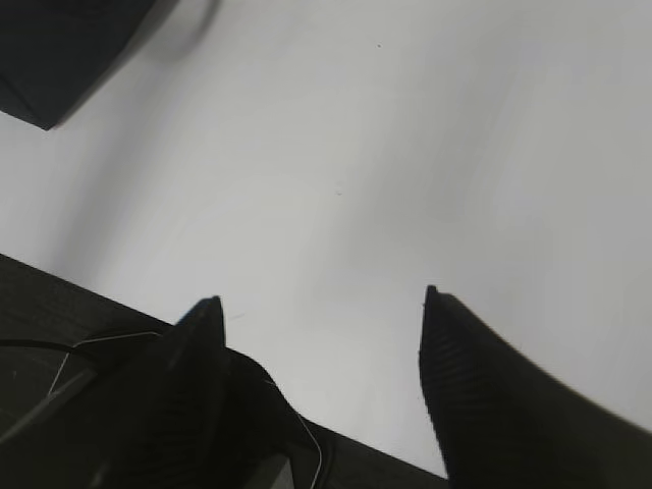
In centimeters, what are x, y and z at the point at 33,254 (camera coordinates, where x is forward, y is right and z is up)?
(40.2, -23.5, -2.2)

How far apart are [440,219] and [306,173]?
0.112 m

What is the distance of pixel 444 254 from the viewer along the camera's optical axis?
38.0 centimetres

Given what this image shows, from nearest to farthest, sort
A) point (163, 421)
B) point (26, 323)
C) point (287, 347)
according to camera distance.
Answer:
point (163, 421), point (287, 347), point (26, 323)

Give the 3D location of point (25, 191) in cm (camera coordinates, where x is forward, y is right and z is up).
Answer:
(41.1, -24.7, 2.9)

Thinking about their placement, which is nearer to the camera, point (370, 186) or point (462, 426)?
point (462, 426)

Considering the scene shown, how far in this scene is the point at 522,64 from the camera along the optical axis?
405 mm

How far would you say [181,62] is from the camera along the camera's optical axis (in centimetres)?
42.6

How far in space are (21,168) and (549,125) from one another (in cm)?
42.7

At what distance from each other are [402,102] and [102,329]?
1.044 metres

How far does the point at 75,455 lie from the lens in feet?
0.202

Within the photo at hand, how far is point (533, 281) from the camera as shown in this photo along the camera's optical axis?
37.1 cm

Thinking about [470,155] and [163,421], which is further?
[470,155]

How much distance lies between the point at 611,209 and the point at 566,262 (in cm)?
5.3

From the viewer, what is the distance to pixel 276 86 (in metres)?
0.417

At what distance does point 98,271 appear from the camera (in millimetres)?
396

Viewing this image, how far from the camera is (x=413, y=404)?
0.360 meters
